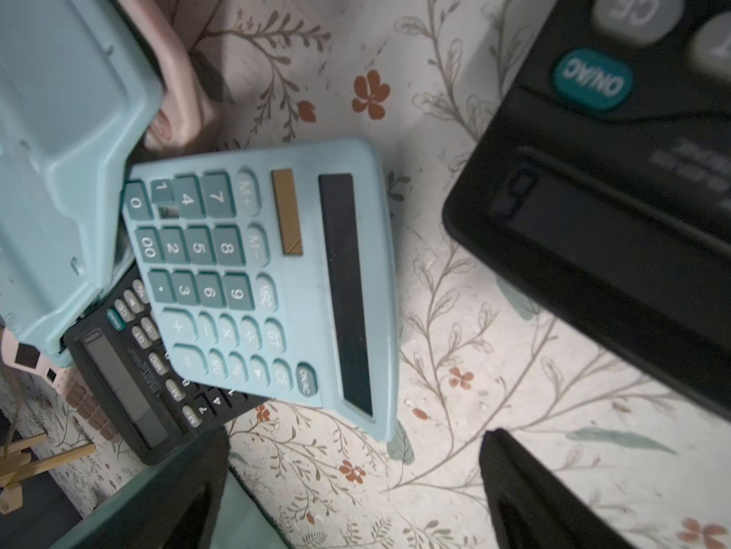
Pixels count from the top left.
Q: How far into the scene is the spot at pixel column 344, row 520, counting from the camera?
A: About 0.231 metres.
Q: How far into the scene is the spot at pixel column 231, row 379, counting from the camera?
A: About 0.175 metres.
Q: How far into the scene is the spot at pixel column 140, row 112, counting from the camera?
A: About 0.117 metres.
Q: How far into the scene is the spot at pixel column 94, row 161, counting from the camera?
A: About 0.121 metres.
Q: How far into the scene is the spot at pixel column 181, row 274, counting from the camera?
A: About 0.157 metres.
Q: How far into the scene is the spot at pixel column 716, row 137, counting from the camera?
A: About 0.073 metres.
